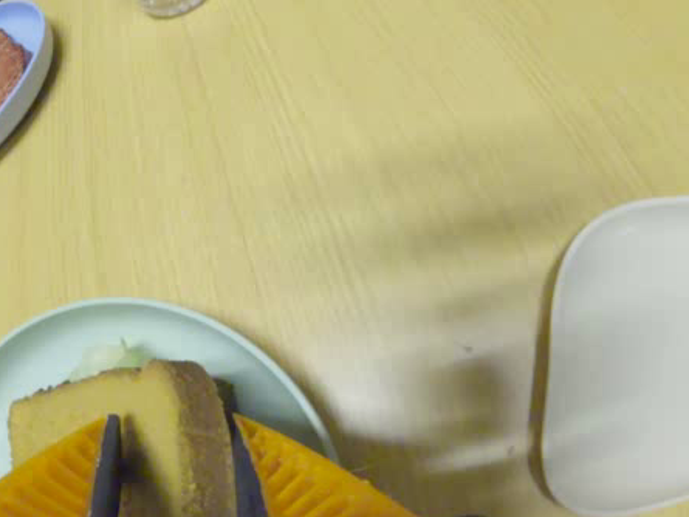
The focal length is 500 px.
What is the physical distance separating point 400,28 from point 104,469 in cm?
29.1

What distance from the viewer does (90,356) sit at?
0.20 meters

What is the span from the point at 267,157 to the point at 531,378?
0.18 meters

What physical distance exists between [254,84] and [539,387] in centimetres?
23.9

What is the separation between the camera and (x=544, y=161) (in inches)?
8.89

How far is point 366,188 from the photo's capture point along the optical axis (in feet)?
0.78

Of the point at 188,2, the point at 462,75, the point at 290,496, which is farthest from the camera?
the point at 188,2

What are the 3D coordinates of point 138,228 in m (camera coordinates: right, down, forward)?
(-0.109, -0.018, 0.249)

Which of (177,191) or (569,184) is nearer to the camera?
(569,184)

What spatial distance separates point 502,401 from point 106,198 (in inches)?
9.47

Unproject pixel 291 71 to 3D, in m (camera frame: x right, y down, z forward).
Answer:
(-0.026, -0.124, 0.274)

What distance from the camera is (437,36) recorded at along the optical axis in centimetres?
26.5

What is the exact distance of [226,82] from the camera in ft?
0.91

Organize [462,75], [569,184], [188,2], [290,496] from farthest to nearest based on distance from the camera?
[188,2] > [462,75] > [569,184] > [290,496]

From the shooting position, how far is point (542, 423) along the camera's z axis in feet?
0.60

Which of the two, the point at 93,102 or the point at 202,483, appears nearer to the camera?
the point at 202,483

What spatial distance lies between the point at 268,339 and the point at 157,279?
0.07m

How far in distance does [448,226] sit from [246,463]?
14.6 cm

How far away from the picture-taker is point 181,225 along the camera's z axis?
245 millimetres

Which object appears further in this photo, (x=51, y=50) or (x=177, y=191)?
(x=51, y=50)

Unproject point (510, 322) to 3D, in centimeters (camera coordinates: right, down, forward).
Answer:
(7.2, 3.1, 20.2)

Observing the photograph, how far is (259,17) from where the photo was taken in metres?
0.30

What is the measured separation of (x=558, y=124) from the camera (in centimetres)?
23.2
